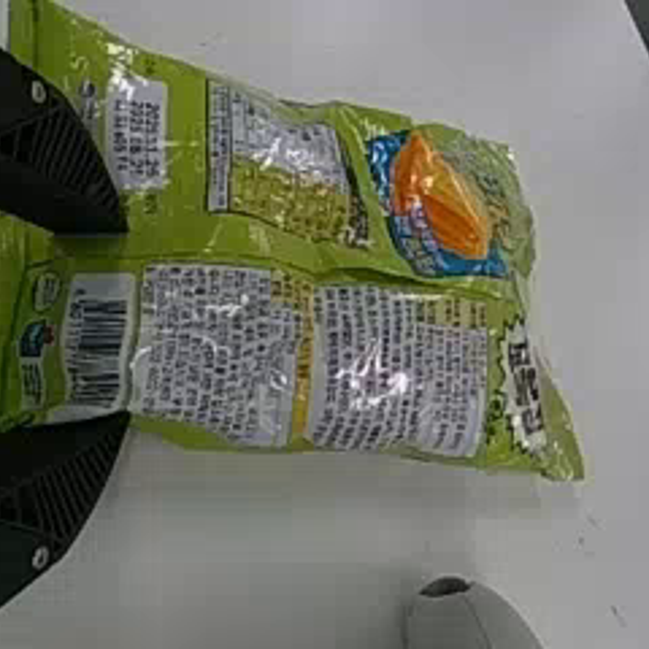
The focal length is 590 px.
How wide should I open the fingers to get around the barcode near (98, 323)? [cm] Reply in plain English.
Measured across, the barcode near (98, 323) comes to 1.5cm.
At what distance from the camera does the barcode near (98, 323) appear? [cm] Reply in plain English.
Measured from the camera, the barcode near (98, 323) is 17.2cm away.
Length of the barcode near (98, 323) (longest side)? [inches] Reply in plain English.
The estimated length of the barcode near (98, 323) is 1.2in.
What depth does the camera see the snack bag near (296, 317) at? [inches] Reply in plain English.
The distance between the lens and the snack bag near (296, 317) is 7.4in.
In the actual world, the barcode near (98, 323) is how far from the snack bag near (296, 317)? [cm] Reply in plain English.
The straight-line distance between the barcode near (98, 323) and the snack bag near (296, 317) is 6.0cm.
